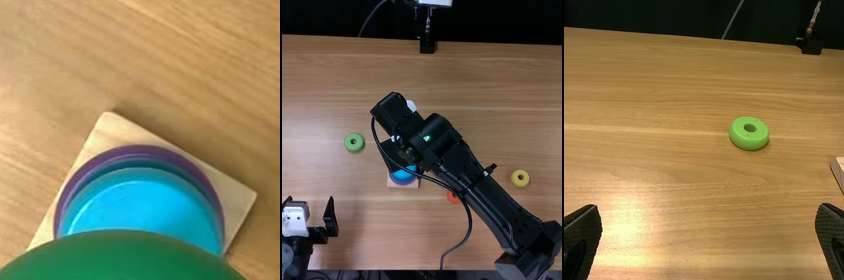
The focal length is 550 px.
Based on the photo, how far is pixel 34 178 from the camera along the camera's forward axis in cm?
28.0

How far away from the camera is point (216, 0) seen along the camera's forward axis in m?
0.279

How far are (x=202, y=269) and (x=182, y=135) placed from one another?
19.8cm

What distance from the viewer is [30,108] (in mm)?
279

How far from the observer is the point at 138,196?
20.2 centimetres

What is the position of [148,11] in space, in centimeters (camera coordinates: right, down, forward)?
(0.4, -6.3, 27.9)

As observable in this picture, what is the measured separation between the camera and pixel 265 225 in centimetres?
28.3

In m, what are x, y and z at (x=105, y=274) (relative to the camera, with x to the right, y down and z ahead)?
(-0.005, 0.020, 0.079)

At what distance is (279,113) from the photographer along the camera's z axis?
0.282 m

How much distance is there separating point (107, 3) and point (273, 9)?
0.268 ft

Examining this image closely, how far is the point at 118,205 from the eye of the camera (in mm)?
202

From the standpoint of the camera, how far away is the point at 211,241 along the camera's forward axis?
0.671ft

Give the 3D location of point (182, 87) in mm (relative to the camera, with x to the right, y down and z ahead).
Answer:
(21, -26, 280)

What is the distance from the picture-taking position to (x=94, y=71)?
11.00 inches

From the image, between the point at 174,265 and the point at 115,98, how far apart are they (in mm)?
202
